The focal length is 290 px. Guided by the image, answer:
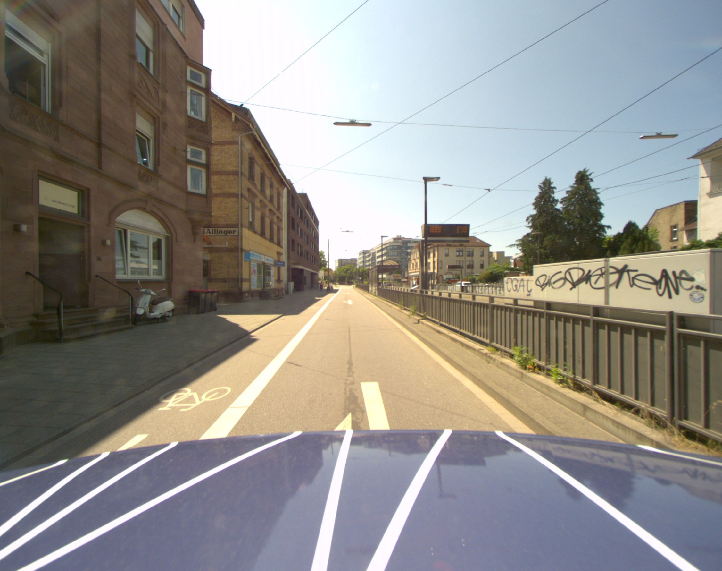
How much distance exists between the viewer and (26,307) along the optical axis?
619 cm

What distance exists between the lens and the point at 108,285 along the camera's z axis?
333 inches

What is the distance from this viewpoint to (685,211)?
136ft

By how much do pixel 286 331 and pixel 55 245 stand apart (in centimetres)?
681

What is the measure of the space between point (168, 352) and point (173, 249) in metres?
6.80

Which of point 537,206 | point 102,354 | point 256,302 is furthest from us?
point 537,206

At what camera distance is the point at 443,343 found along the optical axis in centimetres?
694

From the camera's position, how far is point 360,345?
24.4 ft

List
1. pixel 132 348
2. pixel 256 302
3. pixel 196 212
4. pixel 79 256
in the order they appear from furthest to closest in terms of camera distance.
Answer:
pixel 256 302, pixel 196 212, pixel 79 256, pixel 132 348

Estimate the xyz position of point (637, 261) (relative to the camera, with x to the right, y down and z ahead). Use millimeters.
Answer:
(23415, -2026, 25781)

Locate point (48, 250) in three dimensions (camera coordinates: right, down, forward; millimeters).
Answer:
(-8598, -958, 7659)

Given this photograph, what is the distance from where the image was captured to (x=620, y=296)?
2.81m

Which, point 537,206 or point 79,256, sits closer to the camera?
point 79,256

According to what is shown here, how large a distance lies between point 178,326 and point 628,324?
11.3 m

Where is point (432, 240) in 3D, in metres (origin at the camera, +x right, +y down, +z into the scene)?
(2.45, -1.57, 10.35)

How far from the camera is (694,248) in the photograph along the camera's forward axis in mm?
21289

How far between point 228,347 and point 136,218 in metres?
6.42

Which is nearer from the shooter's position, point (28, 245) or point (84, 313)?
point (28, 245)

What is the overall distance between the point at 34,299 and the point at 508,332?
32.6 ft

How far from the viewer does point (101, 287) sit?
8.18 metres

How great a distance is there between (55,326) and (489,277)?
2779 inches

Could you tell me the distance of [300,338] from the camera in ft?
28.1

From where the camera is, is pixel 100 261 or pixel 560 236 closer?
pixel 100 261
